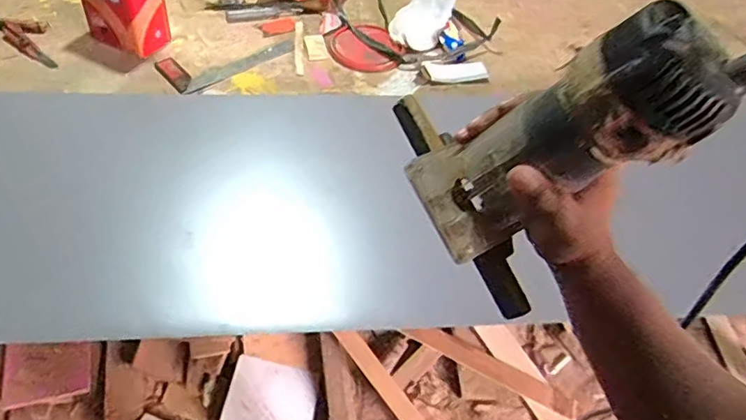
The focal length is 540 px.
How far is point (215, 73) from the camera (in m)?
1.24
